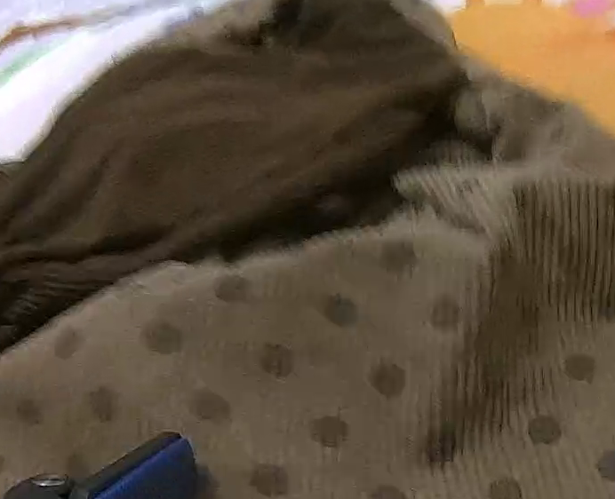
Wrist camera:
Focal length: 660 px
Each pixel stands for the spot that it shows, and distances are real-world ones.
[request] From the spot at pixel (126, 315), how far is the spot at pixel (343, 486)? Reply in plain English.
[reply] 7.6 centimeters
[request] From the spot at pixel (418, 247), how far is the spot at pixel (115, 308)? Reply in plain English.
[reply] 8.9 centimeters
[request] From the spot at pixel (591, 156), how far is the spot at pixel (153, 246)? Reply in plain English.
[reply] 15.9 centimeters
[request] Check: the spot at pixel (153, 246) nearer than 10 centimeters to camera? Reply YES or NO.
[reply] NO
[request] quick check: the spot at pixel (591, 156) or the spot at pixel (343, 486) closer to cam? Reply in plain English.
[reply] That would be the spot at pixel (343, 486).
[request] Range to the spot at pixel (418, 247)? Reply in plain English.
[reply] Roughly 19.2 centimeters from the viewpoint.
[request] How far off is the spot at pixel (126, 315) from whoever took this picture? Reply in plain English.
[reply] 18.2 centimeters from the camera.
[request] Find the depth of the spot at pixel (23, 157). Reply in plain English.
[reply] Estimated at 31.2 centimeters.
